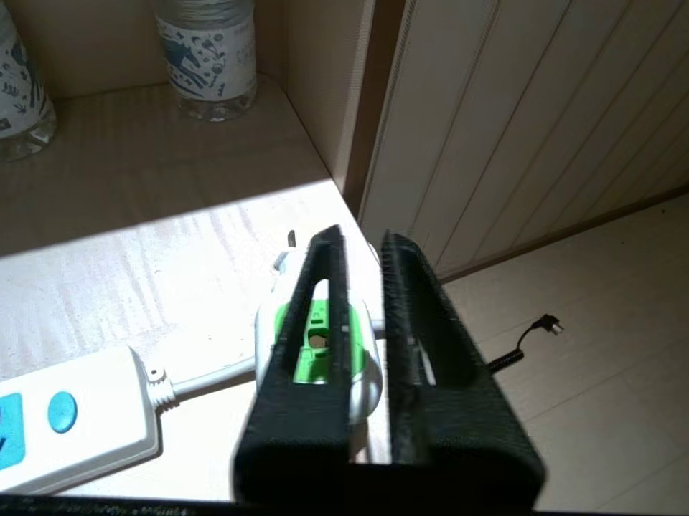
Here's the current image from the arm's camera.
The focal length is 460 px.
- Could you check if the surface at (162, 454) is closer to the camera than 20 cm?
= no
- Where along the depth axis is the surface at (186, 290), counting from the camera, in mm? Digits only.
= 300
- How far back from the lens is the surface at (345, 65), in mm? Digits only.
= 298
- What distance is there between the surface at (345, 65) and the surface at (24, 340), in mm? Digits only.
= 259
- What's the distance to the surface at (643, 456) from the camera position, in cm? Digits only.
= 111.5
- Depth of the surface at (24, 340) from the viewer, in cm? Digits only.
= 26.7
